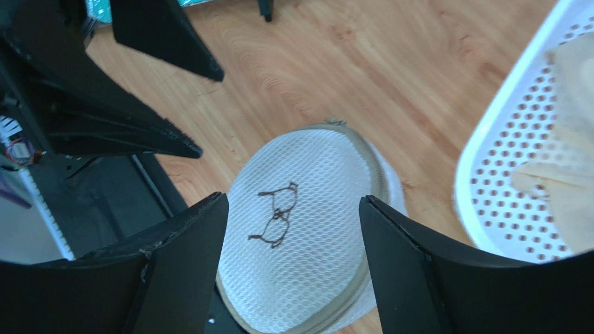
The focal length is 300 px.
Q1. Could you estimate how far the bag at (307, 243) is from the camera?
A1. 21.7 centimeters.

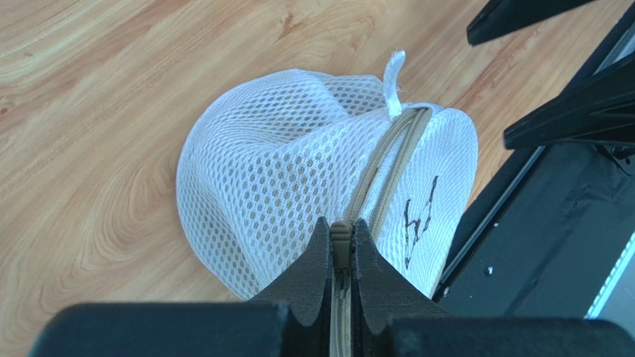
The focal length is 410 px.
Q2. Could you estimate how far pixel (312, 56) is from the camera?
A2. 31.1 centimeters.

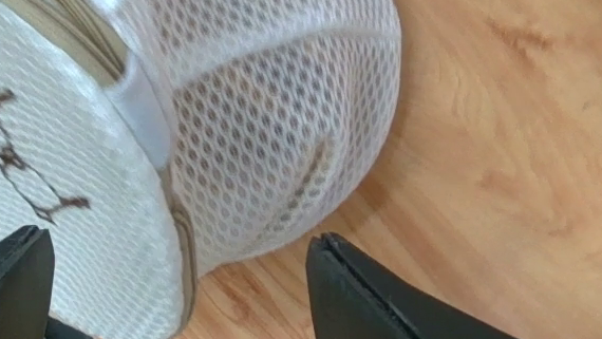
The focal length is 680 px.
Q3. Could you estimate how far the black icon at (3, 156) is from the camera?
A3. 17.9 centimeters.

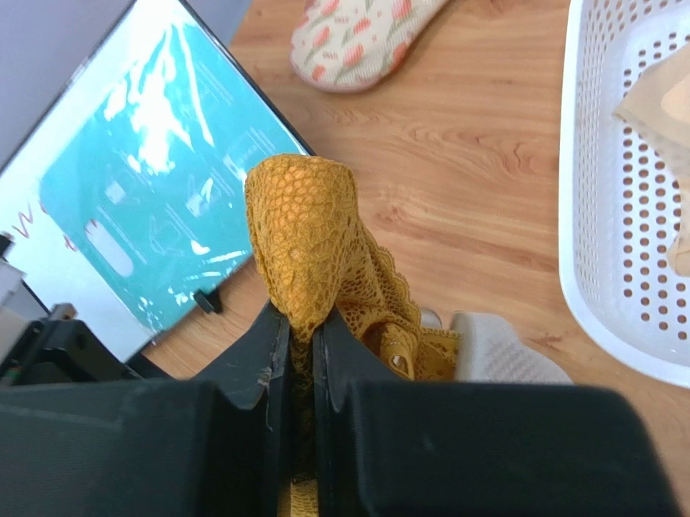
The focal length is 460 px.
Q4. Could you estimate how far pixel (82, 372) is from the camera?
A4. 21.8 centimeters.

